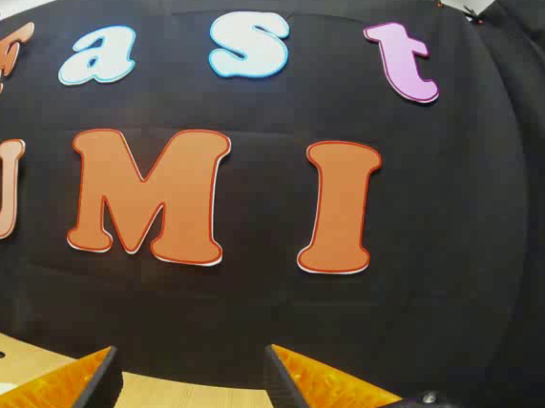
I'd like the distance from the camera to the surface at (42, 279). Tell me briefly.
Answer:
The z-distance from the camera to the surface at (42, 279) is 23.2 inches.
What's the distance to the surface at (393, 202) from the camera position? Tell me briefly.
Answer:
The camera sees the surface at (393, 202) at a depth of 25.1 inches.
What distance separates the surface at (376, 253) from the camera? Tell me briefly.
Answer:
From where the picture was taken, the surface at (376, 253) is about 25.0 inches away.
What's the depth to the surface at (49, 10)? Tell me briefly.
Answer:
The distance from the camera to the surface at (49, 10) is 23.8 inches.
What's the distance between the surface at (389, 231) and the surface at (49, 10)? Tell me briefly.
Answer:
Measured point to point, the surface at (389, 231) and the surface at (49, 10) are 48.5 inches apart.
What's the camera's distance to the surface at (187, 364)? Tell me briefly.
Answer:
The camera sees the surface at (187, 364) at a depth of 24.2 inches.
